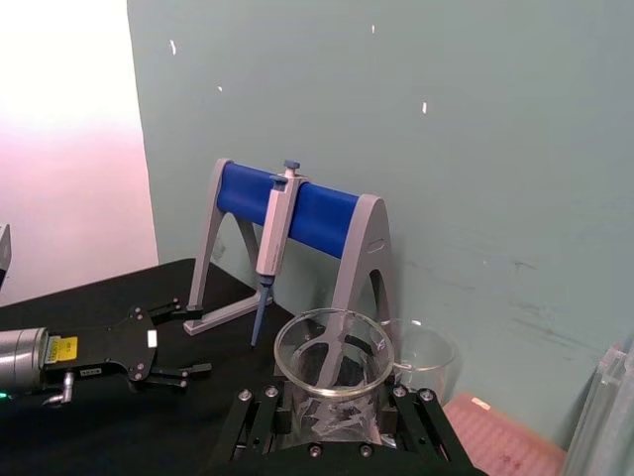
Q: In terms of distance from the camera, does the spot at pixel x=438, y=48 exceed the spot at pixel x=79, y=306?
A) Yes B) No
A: B)
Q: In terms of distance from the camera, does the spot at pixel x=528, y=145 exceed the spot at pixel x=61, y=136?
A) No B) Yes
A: A)
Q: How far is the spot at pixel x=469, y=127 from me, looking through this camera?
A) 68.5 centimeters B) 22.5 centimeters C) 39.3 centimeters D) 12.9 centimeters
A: C)
